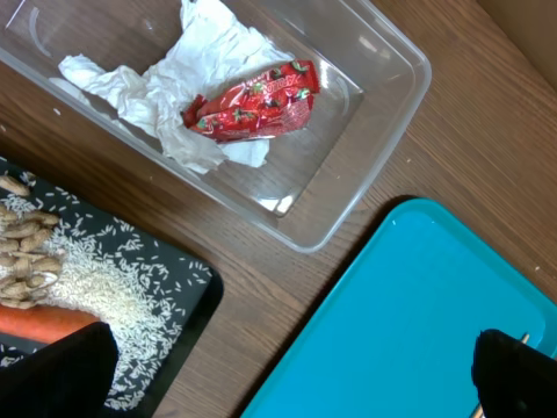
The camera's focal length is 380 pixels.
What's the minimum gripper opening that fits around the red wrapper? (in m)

0.048

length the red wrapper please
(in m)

0.112

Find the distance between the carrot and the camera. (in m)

0.320

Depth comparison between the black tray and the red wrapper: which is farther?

black tray

